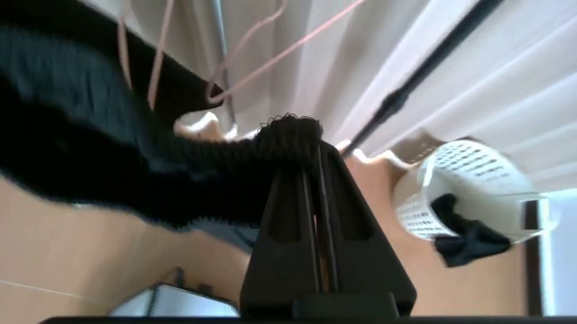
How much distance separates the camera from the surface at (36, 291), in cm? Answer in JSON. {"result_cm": 106.2}
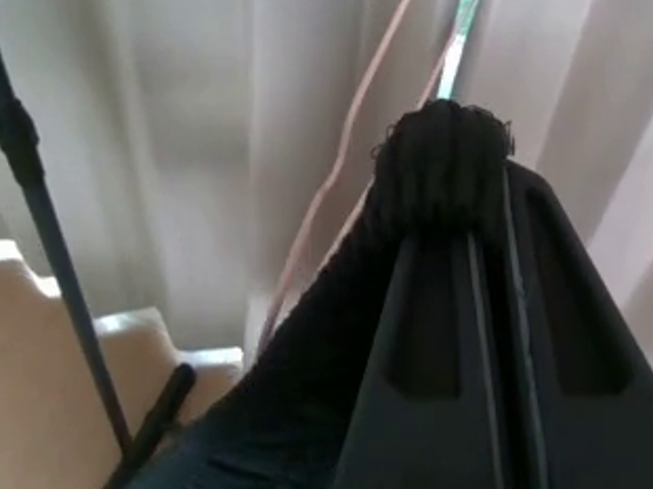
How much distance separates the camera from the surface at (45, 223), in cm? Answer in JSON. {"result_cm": 77.5}
